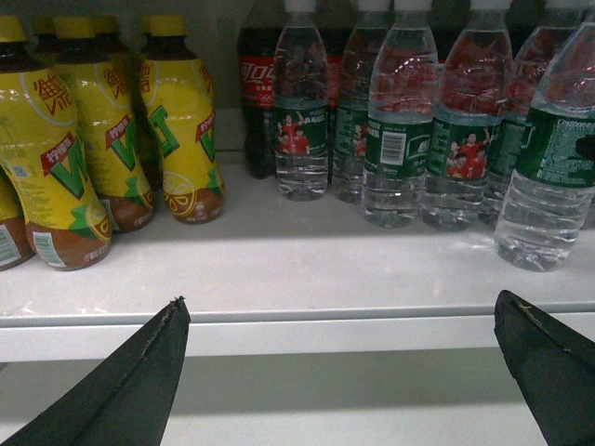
Input: Is the spot at pixel (222, 332) nearer to the point the photo was taken from than the spot at pixel (457, 224)? Answer yes or no.
Output: yes
Input: which is deeper the spot at pixel (497, 91) or the spot at pixel (284, 56)
Output: The spot at pixel (284, 56), I'd say.
Input: is the spot at pixel (343, 317) closer than 80 cm to the camera
Answer yes or no.
Output: yes
